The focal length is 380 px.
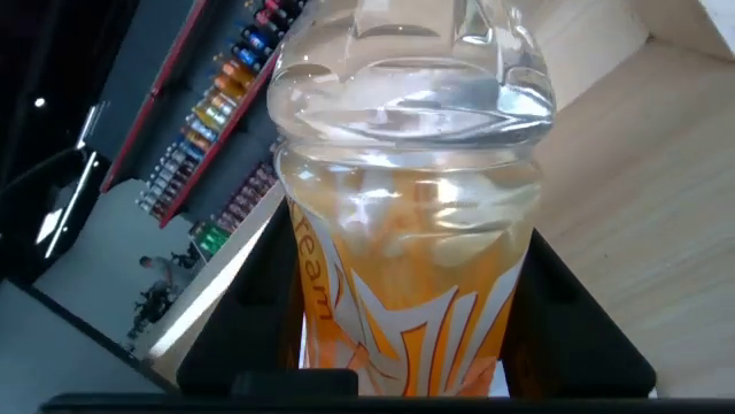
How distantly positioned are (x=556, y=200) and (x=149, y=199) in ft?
7.72

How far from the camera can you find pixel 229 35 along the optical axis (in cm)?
170.7

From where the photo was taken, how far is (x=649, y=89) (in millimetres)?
332

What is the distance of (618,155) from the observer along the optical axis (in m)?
0.32

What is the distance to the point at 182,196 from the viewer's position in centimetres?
216.5

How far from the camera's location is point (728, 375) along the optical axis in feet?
0.61

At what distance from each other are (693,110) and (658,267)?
13.8 cm

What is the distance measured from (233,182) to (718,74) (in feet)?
7.04

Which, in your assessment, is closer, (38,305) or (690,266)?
(690,266)

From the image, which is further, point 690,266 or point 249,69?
point 249,69

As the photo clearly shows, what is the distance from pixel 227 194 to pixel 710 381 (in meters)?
2.23

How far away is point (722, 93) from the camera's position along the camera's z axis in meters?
0.28

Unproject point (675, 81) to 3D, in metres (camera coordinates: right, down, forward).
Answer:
(0.264, -0.107, 0.315)

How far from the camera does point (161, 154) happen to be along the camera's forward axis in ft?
6.77

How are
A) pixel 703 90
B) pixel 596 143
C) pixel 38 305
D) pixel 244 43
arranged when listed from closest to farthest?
1. pixel 703 90
2. pixel 596 143
3. pixel 38 305
4. pixel 244 43

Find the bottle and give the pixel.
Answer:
(414, 229)

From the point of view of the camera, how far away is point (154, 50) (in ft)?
5.90

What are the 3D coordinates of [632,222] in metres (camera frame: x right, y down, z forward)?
(0.196, 0.011, 0.272)
